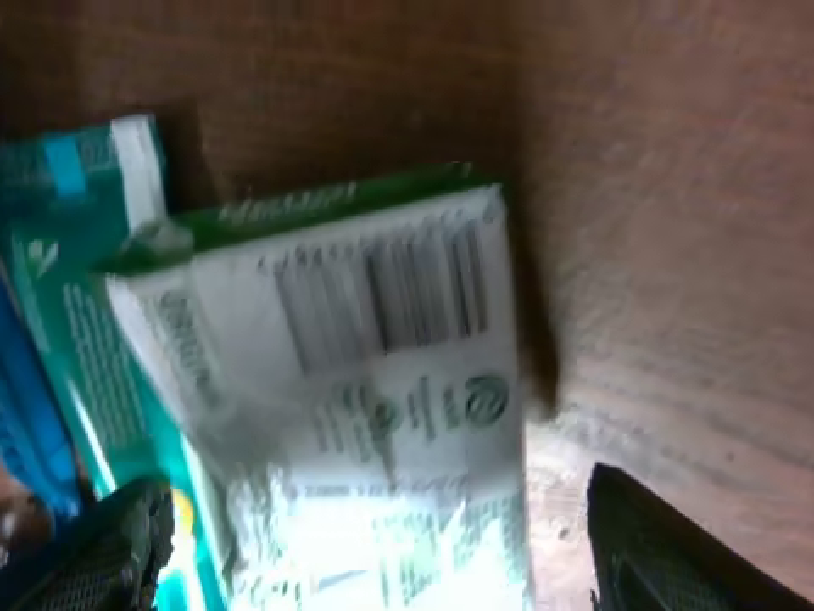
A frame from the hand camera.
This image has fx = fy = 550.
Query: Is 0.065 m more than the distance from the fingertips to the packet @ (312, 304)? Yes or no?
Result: Yes.
